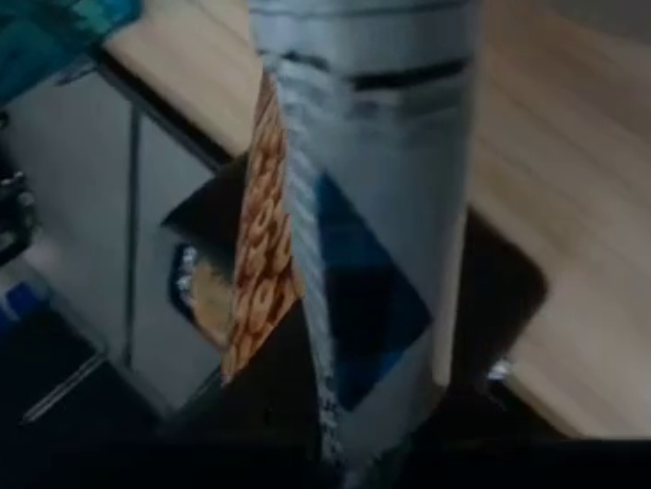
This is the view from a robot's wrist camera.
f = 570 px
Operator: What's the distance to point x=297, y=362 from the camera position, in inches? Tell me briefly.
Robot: About 3.0 inches from the camera.
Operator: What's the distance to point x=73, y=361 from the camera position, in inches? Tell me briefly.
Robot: About 180.5 inches from the camera.
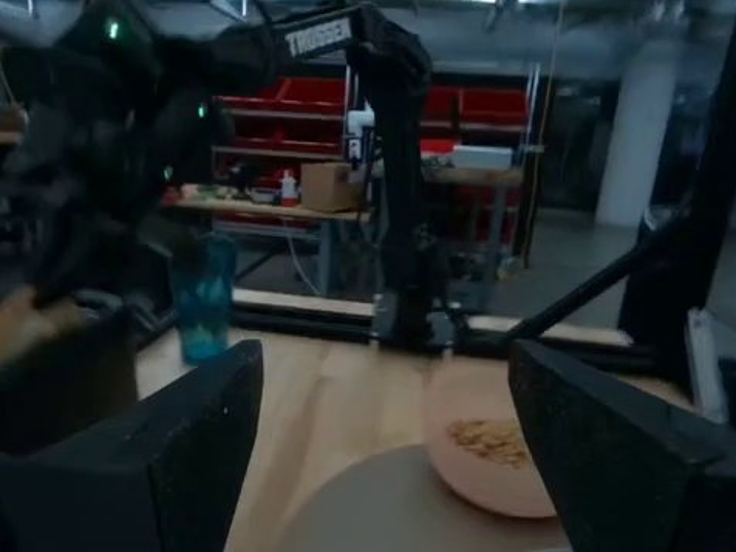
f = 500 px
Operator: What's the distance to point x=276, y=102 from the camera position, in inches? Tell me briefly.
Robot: About 159.3 inches from the camera.
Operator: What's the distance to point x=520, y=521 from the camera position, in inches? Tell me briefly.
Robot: About 16.5 inches from the camera.
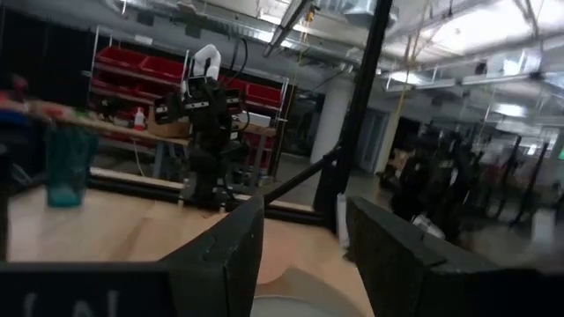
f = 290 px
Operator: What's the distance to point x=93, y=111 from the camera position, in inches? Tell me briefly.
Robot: About 116.3 inches from the camera.
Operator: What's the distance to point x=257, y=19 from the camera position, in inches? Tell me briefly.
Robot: About 188.7 inches from the camera.
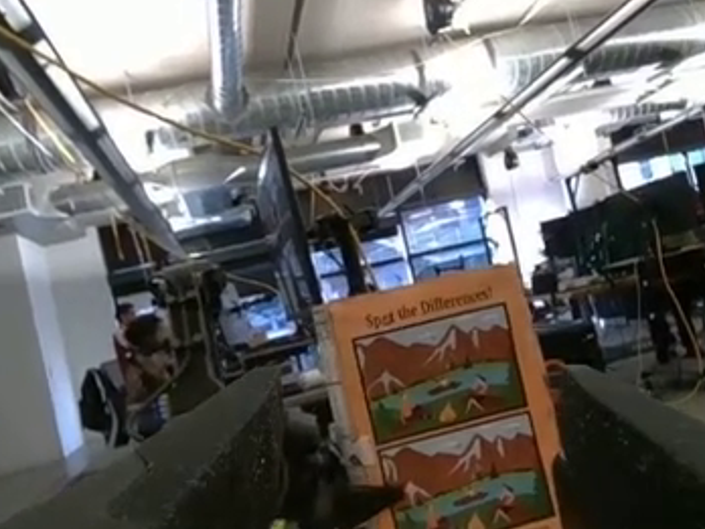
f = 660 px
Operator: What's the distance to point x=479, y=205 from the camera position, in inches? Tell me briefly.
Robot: About 213.7 inches from the camera.
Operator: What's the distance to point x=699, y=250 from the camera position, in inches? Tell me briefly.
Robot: About 179.0 inches from the camera.
